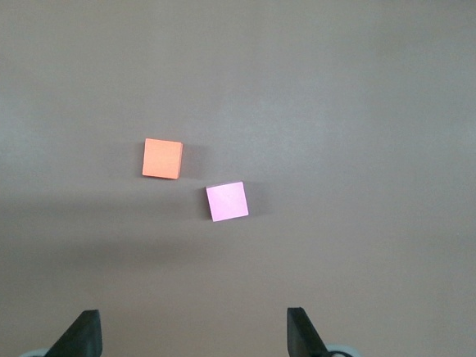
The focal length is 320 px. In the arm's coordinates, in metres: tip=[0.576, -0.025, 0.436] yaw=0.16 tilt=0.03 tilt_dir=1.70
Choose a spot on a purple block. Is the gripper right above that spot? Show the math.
Purple block: at (227, 201)
Spot straight below the gripper: (207, 208)
Error right in the image ≈ 0.035 m
Error up in the image ≈ 0.020 m
Image right, in the arm's axes = (cos(yaw), sin(yaw)) = (cos(0.16), sin(0.16)) = (0.987, 0.159)
Image up, in the arm's axes = (-sin(yaw), cos(yaw)) = (-0.159, 0.987)
Move = error right × image right + error up × image up = 0.035 × (0.987, 0.159) + 0.020 × (-0.159, 0.987) = (0.031, 0.025) m
Target = tip + move = (0.576, -0.025) + (0.031, 0.025) = (0.607, 0.000) m
Length of the move = √(0.031² + 0.025²) = 0.040 m
Lined up (within 0.02 m)? 0.040 ≥ 0.02, so no
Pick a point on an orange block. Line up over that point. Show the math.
Orange block: at (161, 161)
Spot straight below the gripper: (207, 208)
Error right in the image ≈ -0.075 m
Error up in the image ≈ 0.087 m
Image right, in the arm's axes = (cos(yaw), sin(yaw)) = (cos(0.16), sin(0.16)) = (0.987, 0.159)
Image up, in the arm's axes = (-sin(yaw), cos(yaw)) = (-0.159, 0.987)
Move = error right × image right + error up × image up = -0.075 × (0.987, 0.159) + 0.087 × (-0.159, 0.987) = (-0.088, 0.074) m
Target = tip + move = (0.576, -0.025) + (-0.088, 0.074) = (0.488, 0.049) m
Length of the move = √((-0.088)² + 0.074²) = 0.115 m
Lined up before moving (within 0.02 m)? 0.115 ≥ 0.02, so no
